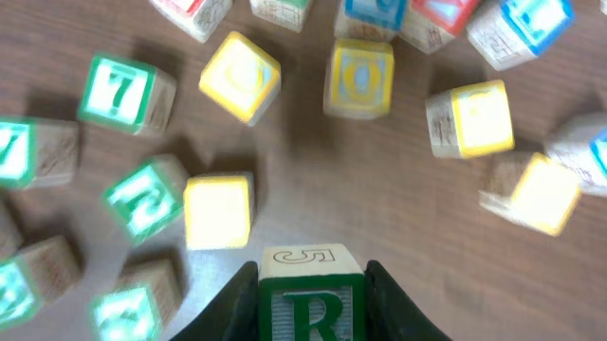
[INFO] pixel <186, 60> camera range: 175 mm
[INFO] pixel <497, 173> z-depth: 188 mm
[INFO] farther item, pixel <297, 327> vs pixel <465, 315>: pixel <465, 315>
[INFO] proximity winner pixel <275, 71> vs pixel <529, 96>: pixel <275, 71>
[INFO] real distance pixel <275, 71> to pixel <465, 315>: 191 mm
